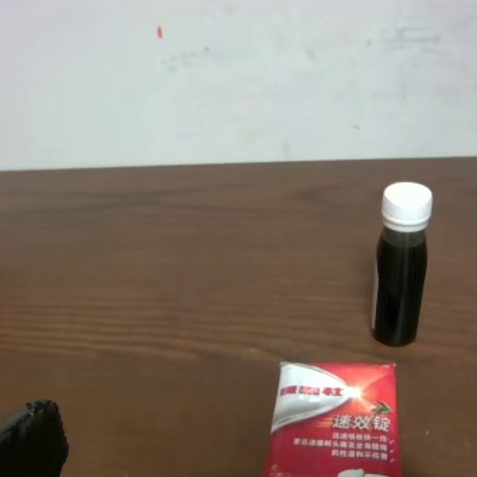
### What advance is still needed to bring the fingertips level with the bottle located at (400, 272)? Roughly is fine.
About 0.19 metres

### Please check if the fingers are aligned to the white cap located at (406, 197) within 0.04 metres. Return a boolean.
False

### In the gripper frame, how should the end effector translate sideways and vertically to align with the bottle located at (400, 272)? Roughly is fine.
Right: 0.08 metres, down: 0.07 metres

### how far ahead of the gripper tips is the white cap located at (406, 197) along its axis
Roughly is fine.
About 0.19 metres

